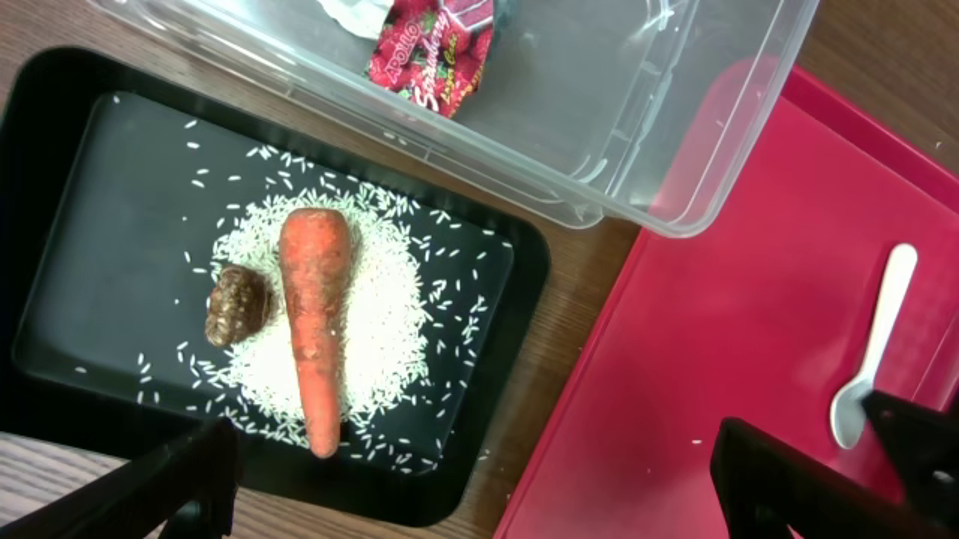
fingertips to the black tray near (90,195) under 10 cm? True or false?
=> False
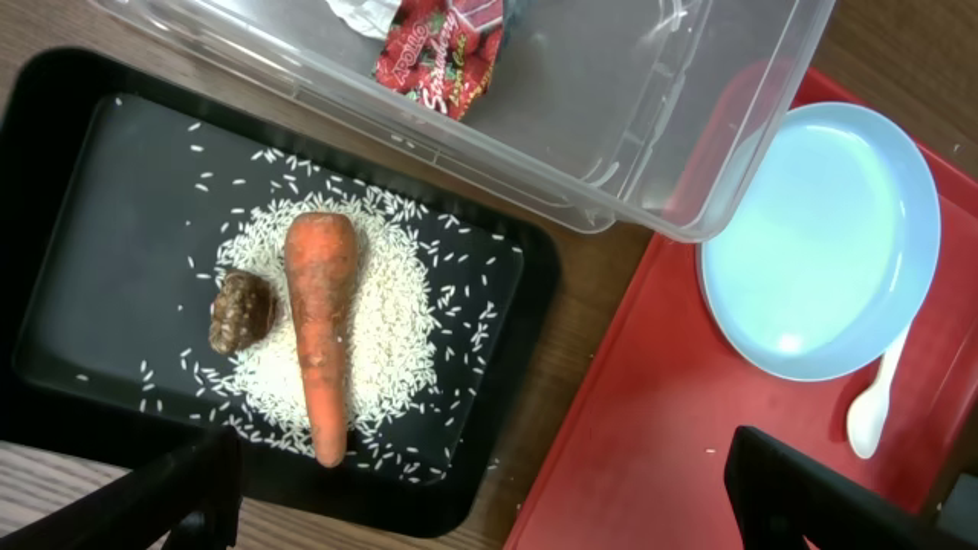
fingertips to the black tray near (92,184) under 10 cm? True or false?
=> False
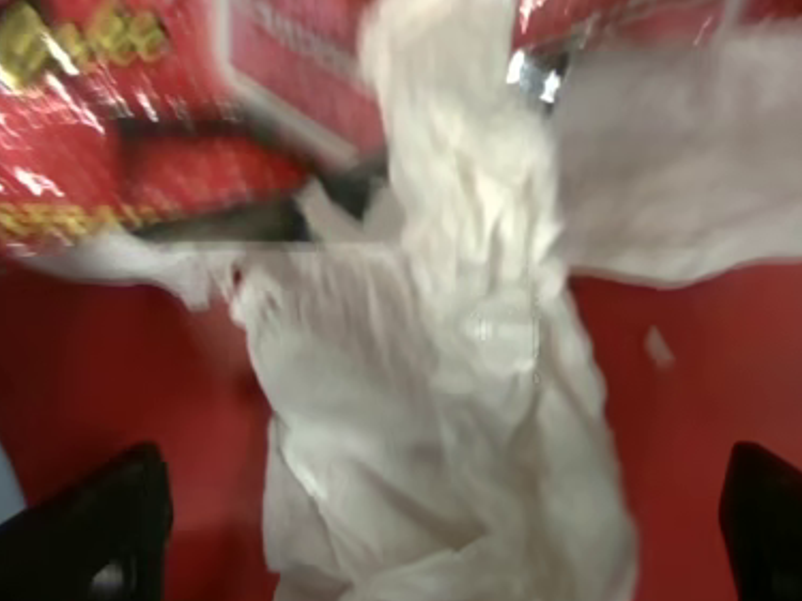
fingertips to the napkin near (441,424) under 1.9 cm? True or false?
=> True
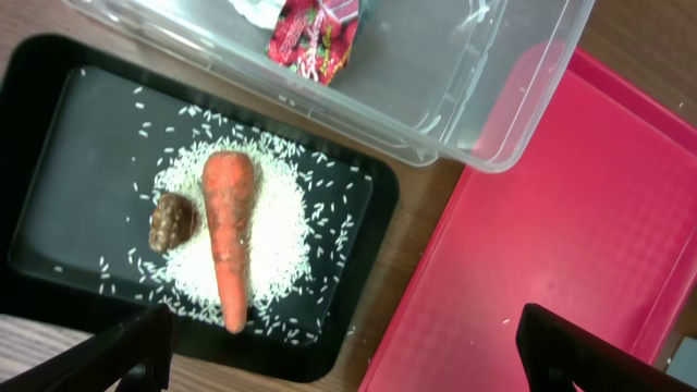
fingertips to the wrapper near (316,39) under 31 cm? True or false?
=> True
